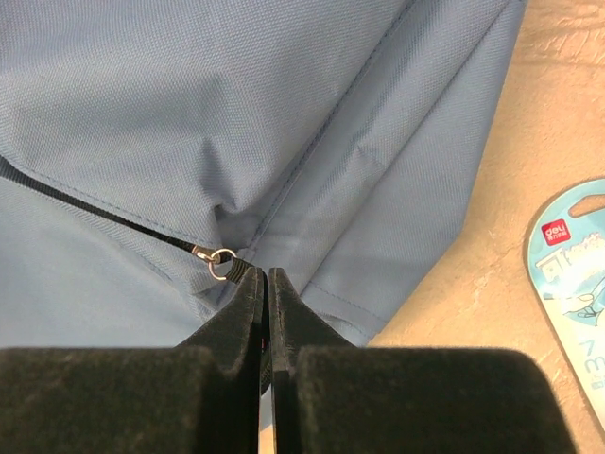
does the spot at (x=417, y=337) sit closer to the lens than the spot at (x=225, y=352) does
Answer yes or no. no
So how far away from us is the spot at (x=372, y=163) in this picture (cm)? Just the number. 18.0
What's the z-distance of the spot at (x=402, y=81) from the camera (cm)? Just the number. 17.3
